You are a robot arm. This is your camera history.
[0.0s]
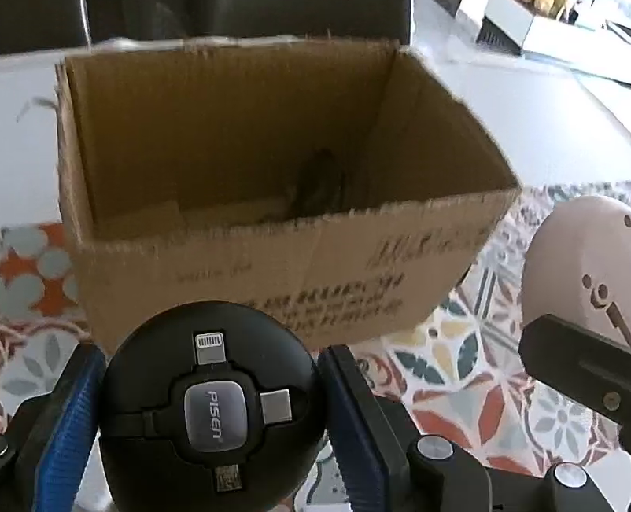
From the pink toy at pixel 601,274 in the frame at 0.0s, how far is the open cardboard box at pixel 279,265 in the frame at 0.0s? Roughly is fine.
~14 cm
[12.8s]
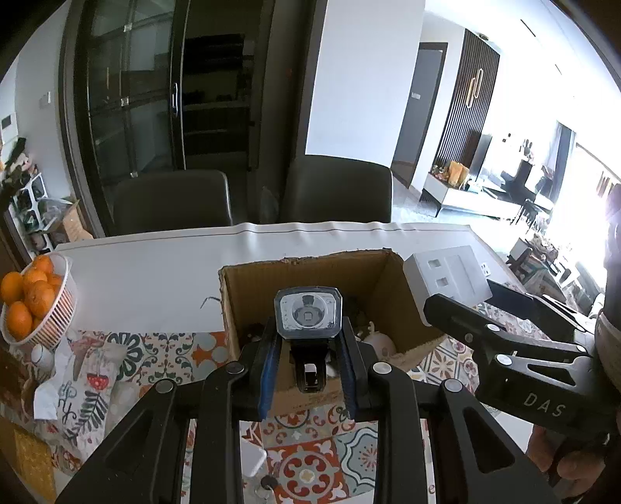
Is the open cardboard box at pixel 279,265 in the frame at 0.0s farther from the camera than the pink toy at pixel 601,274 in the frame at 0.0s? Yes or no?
yes
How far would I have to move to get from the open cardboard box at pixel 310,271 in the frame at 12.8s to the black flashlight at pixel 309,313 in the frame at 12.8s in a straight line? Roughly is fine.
~19 cm
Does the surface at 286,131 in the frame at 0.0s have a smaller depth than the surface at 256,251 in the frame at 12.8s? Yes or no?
yes
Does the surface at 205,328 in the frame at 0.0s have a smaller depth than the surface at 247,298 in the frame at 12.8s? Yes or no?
yes
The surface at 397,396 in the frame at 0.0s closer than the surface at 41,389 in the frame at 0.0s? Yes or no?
no
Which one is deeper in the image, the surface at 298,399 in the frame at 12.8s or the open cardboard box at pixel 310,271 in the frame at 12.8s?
the open cardboard box at pixel 310,271 in the frame at 12.8s
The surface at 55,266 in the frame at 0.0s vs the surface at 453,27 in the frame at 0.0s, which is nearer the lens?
the surface at 55,266 in the frame at 0.0s
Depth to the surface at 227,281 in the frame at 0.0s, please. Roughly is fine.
~21 cm
